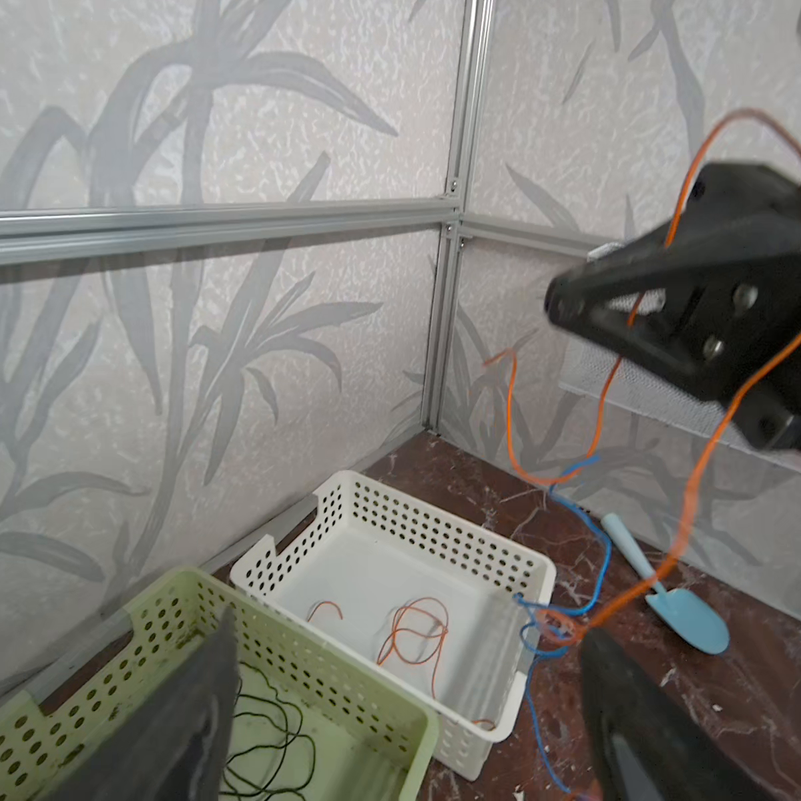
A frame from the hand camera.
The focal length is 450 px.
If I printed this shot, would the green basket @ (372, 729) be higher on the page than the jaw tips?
No.
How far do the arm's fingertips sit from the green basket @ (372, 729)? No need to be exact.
The fingertips are 39 centimetres from the green basket @ (372, 729).
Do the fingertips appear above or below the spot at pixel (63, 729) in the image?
In the image, the fingertips are above the spot at pixel (63, 729).
